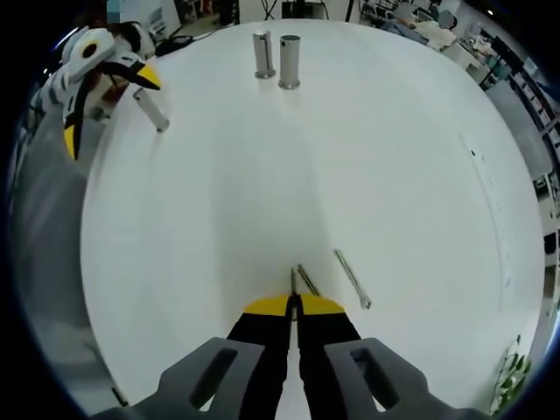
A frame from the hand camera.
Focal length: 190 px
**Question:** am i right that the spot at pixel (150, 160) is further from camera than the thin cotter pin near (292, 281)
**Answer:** Yep

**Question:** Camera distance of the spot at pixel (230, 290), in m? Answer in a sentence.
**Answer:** The distance from the camera to the spot at pixel (230, 290) is 0.122 m.

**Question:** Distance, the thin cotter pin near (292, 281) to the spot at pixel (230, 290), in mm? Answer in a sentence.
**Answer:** The thin cotter pin near (292, 281) and the spot at pixel (230, 290) sit about 46 mm from each other.

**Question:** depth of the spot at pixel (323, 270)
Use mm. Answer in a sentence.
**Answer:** The spot at pixel (323, 270) has a depth from the camera of 127 mm.

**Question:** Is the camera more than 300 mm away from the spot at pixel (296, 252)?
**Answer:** Nope

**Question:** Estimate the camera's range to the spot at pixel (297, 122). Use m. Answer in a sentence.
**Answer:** From the viewpoint of this photo, the spot at pixel (297, 122) is 0.162 m away.

